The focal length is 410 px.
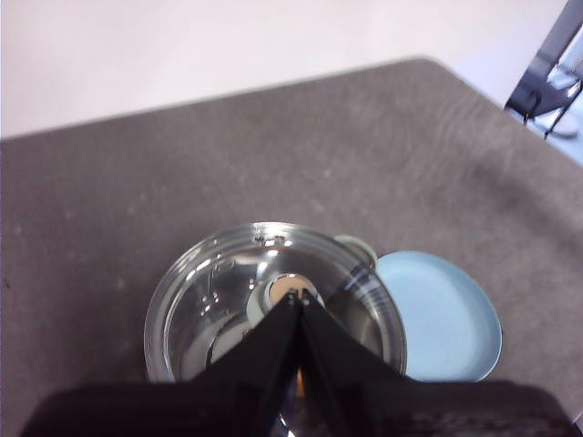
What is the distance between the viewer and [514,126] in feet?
3.161

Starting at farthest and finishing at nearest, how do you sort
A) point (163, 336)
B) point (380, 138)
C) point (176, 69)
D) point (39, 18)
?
1. point (380, 138)
2. point (176, 69)
3. point (39, 18)
4. point (163, 336)

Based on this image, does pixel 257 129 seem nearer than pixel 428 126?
Yes

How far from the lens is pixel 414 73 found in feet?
3.512

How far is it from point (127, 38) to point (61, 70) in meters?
0.114

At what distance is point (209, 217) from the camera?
640 millimetres

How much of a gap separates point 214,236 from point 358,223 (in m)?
0.310

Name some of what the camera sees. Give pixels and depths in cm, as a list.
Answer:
- plate (446, 319): 58.8 cm
- lid (227, 300): 45.9 cm

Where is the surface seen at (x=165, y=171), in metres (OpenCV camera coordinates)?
(-0.221, -0.079, 0.690)

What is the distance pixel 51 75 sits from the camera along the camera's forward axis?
0.651 meters

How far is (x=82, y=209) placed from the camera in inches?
24.15

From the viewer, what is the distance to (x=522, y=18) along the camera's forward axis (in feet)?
4.165

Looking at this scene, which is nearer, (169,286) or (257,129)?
(169,286)

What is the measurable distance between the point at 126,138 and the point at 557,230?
2.577ft

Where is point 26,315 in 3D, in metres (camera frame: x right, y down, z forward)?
(-0.327, 0.117, 0.500)

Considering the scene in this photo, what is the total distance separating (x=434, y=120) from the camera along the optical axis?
92.7 cm

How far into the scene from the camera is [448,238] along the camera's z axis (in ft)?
2.281

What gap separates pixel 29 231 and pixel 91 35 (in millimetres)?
313
